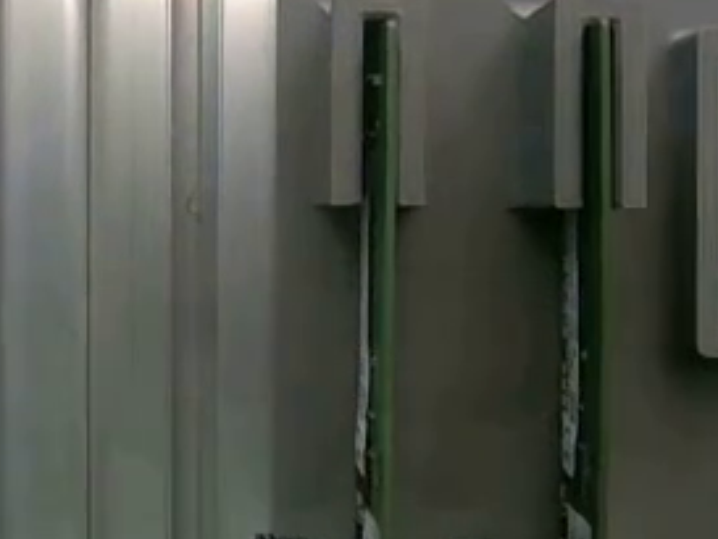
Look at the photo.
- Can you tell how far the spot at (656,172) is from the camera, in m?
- That's 0.189 m.
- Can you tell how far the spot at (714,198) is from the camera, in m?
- That's 0.181 m.
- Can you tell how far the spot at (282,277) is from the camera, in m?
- That's 0.189 m.
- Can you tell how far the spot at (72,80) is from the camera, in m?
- That's 0.192 m.
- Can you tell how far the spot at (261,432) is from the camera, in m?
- That's 0.194 m.
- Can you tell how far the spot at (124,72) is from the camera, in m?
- That's 0.192 m.
